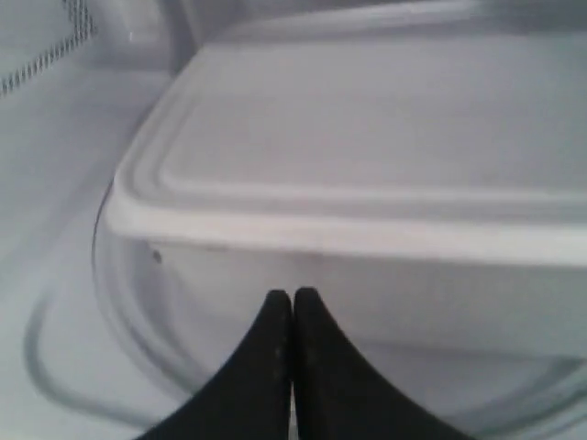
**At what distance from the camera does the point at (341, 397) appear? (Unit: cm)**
It's roughly 7.0 cm from the lens.

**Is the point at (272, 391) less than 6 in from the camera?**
Yes.

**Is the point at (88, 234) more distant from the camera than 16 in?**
No.

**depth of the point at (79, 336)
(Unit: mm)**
It's 188 mm away.

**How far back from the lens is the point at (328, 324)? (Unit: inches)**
I'd say 3.8 in.

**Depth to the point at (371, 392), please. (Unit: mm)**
Roughly 71 mm from the viewpoint.

